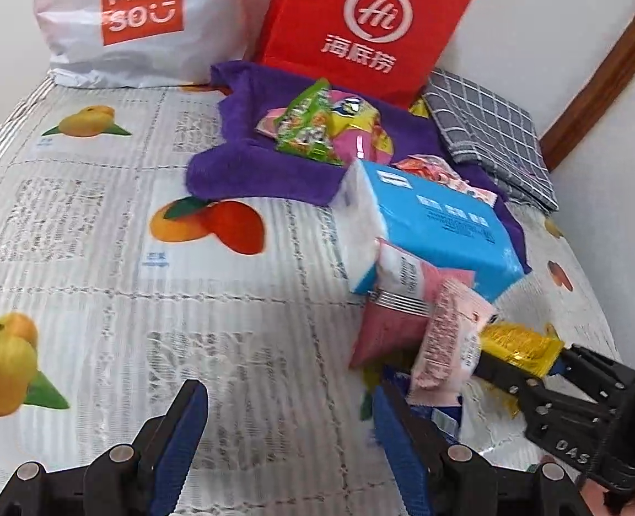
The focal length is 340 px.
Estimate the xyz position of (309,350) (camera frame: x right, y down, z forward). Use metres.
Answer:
(-0.004, 0.055, 0.198)

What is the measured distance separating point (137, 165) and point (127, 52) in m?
0.165

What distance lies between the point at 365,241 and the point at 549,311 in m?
0.299

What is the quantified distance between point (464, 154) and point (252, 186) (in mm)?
312

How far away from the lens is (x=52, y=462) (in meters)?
0.100

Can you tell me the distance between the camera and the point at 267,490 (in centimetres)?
13.6

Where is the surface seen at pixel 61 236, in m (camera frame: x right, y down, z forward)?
(-0.167, -0.020, 0.177)

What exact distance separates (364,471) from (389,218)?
6.08 inches

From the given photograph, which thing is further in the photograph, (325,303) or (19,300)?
(325,303)

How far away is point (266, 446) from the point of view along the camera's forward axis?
15.1 cm

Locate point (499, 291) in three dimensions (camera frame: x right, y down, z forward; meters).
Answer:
(0.164, 0.025, 0.273)

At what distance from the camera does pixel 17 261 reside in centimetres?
15.3

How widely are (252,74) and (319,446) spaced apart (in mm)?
380

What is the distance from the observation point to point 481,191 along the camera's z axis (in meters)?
0.363

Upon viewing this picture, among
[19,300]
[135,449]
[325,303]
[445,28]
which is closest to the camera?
[135,449]

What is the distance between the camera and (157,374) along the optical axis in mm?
153

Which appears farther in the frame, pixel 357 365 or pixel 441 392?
pixel 357 365

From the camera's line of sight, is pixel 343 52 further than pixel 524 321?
Yes

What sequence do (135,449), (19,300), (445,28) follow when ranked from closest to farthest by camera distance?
(135,449), (19,300), (445,28)

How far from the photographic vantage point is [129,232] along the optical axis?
0.201m

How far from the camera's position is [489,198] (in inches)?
14.16

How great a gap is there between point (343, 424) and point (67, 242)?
0.679 feet

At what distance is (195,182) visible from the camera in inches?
9.17
